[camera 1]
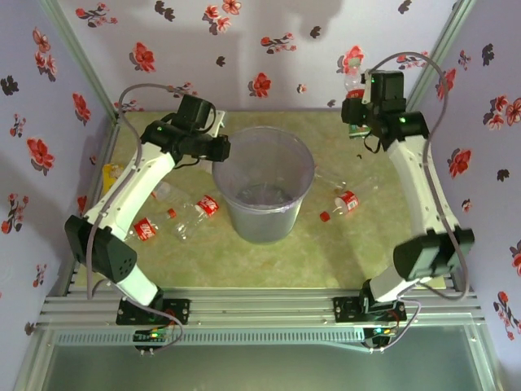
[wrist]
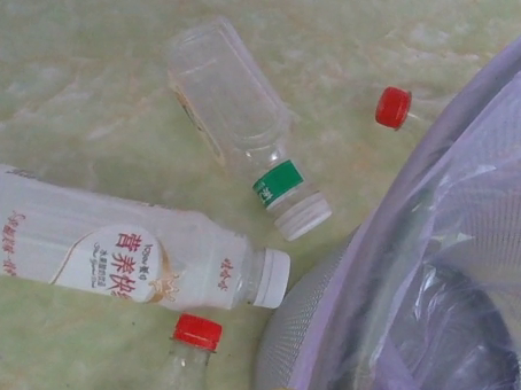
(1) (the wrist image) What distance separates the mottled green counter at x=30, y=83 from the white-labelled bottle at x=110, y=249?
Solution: 16.4 centimeters
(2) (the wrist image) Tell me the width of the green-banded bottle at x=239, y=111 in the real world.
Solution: 5.9 centimeters
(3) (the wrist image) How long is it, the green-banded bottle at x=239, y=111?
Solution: 16.5 centimeters
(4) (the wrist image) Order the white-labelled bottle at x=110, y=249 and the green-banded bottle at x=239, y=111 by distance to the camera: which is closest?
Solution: the white-labelled bottle
